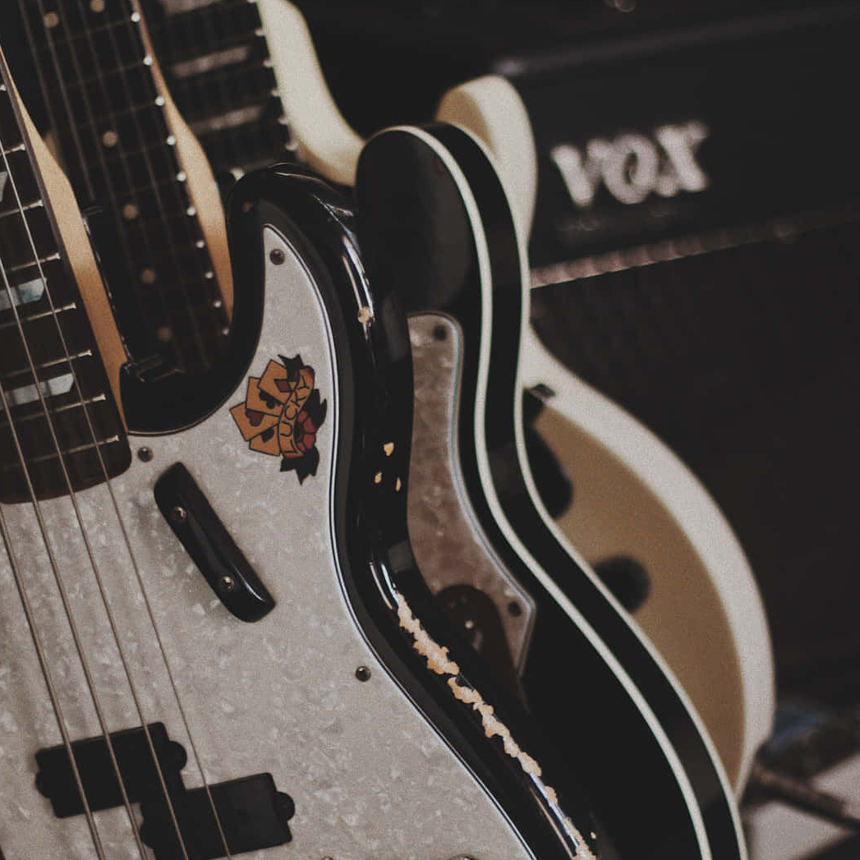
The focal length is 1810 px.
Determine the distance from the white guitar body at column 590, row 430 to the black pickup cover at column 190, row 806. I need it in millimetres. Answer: They're about 335 millimetres apart.
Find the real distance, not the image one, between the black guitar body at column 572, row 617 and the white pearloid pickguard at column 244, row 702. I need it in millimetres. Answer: 167 millimetres or so.
